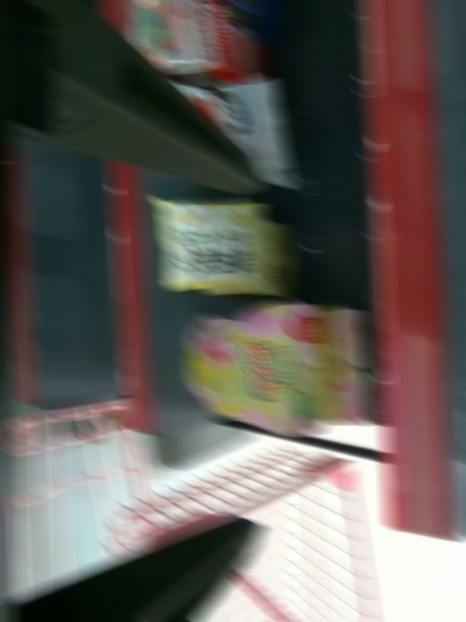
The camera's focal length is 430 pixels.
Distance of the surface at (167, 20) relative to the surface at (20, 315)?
61.9 cm
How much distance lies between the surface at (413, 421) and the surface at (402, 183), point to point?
15.8 cm
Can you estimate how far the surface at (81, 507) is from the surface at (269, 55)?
111.3 cm
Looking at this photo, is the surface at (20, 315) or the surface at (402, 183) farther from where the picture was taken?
the surface at (20, 315)
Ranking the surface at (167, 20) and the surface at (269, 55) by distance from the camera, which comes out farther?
the surface at (269, 55)
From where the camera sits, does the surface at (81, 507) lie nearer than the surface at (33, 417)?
nope
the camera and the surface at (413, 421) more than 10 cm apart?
yep
